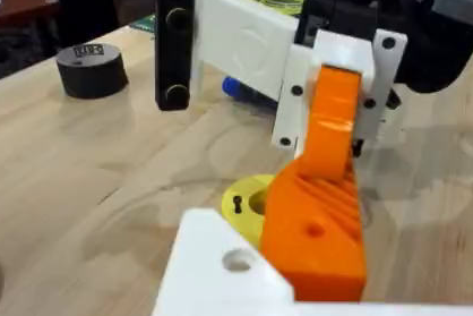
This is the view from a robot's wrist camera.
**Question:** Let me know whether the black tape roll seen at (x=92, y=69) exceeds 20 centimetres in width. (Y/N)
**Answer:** N

